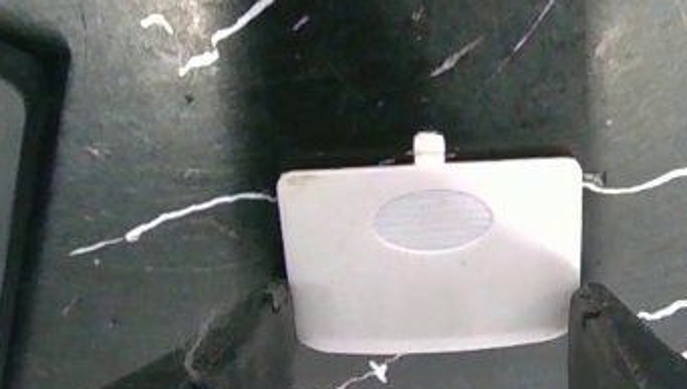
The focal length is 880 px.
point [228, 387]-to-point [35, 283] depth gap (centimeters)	6
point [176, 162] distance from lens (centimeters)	14
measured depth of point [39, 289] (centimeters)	16
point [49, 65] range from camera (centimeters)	14
